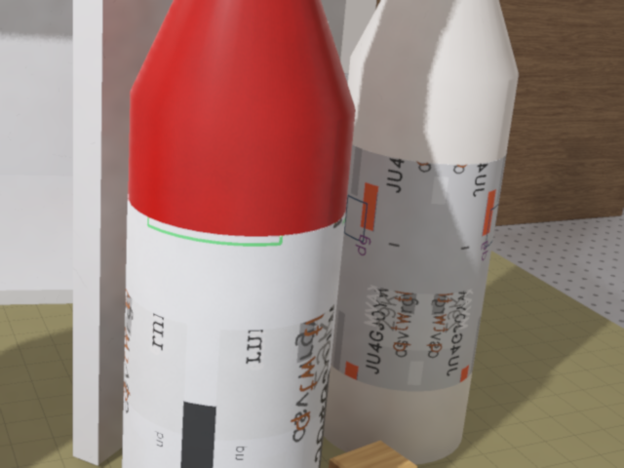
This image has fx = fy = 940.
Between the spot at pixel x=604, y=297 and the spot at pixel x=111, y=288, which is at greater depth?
the spot at pixel x=604, y=297
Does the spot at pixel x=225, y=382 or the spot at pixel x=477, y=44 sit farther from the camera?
the spot at pixel x=477, y=44
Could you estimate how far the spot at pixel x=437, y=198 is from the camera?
409 millimeters
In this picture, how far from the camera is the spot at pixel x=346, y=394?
452 millimeters
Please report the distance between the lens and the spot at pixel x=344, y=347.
447 millimeters
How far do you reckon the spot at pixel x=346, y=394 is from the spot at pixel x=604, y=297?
2257 millimeters
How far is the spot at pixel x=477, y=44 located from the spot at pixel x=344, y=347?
153 millimeters
